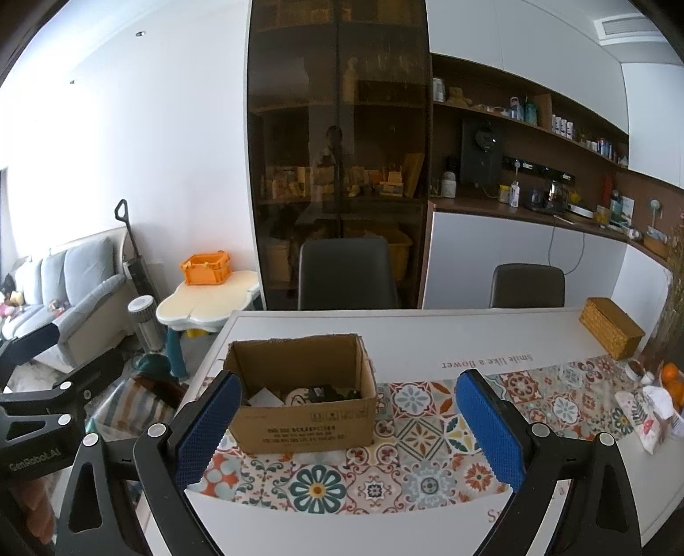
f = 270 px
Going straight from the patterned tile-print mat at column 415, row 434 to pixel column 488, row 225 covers 104.7 cm.
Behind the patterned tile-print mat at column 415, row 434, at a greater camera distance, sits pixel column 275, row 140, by 74.0 cm.
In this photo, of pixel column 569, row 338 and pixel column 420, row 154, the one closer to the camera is pixel column 569, row 338.
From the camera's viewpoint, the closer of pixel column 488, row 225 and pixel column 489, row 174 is pixel column 488, row 225.
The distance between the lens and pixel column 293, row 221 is 137.2 cm.
